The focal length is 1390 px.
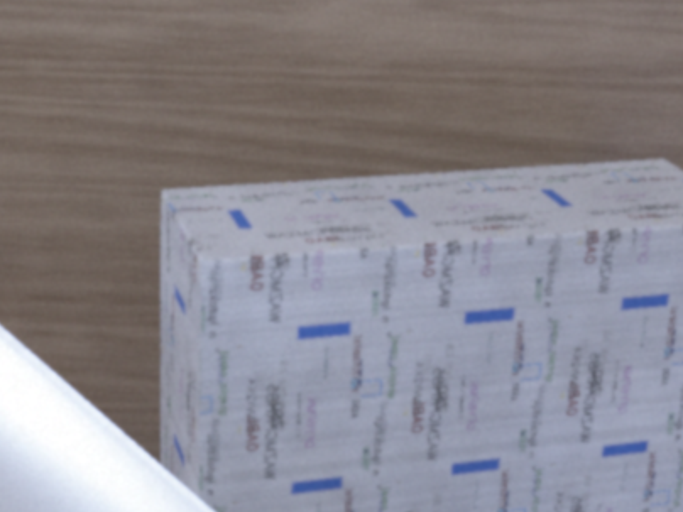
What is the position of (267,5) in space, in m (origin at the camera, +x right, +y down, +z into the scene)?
(-0.026, -0.089, 0.493)

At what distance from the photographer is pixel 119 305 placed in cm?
53.6

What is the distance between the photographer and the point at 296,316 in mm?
391

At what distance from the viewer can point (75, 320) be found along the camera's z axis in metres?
0.538

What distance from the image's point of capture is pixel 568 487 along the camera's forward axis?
444mm

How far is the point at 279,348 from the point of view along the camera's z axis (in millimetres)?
394

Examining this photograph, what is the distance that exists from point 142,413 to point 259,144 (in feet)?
0.400

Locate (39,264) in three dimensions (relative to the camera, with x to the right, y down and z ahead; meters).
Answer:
(-0.116, 0.003, 0.529)

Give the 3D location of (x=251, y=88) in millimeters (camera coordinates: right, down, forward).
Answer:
(-33, -61, 505)

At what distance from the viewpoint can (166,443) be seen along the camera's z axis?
451mm

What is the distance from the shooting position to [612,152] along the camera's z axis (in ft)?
1.698

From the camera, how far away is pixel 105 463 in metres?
0.271

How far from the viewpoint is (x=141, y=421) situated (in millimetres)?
555

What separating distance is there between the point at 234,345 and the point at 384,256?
0.049 meters
